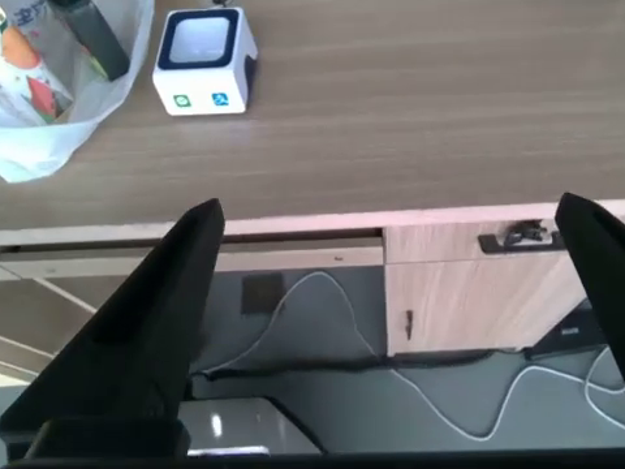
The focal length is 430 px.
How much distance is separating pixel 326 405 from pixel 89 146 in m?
0.759

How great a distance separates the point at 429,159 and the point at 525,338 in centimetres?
65.9

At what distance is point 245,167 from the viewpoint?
1.533ft

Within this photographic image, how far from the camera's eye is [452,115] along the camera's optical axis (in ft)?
1.549

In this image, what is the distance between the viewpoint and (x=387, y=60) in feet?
1.745

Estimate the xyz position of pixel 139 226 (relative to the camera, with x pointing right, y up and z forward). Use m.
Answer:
(-0.174, 0.009, 0.449)

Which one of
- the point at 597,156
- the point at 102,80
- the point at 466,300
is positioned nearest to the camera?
the point at 597,156

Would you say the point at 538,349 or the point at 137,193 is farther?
the point at 538,349

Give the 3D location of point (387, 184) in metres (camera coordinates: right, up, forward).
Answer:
(0.078, 0.052, 0.433)

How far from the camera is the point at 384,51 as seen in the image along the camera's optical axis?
0.541 metres

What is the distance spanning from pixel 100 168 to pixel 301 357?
2.319ft

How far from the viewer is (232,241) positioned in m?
0.533

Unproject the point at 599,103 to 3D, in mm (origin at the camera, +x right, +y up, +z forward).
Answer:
(330, 151, 455)

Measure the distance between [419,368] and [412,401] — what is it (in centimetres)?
9.2

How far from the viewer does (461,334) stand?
87.6cm

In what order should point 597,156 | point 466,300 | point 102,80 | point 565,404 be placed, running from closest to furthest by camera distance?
point 597,156
point 102,80
point 466,300
point 565,404

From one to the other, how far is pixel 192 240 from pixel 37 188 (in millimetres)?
465

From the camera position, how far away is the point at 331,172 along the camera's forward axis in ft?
1.474

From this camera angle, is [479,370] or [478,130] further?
[479,370]

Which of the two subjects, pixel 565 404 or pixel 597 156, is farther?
pixel 565 404

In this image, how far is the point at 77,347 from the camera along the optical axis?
79 mm

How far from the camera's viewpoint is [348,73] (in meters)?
0.527

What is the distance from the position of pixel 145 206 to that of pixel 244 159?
11.3 centimetres
